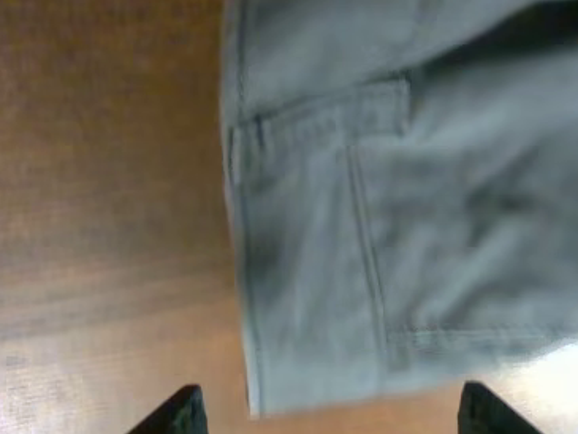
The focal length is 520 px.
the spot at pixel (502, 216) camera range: 18.2 centimetres.
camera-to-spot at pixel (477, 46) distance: 16.1 centimetres.
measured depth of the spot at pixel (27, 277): 17.1 centimetres.
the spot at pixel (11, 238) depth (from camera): 16.6 centimetres.
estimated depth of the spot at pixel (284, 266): 17.8 centimetres.
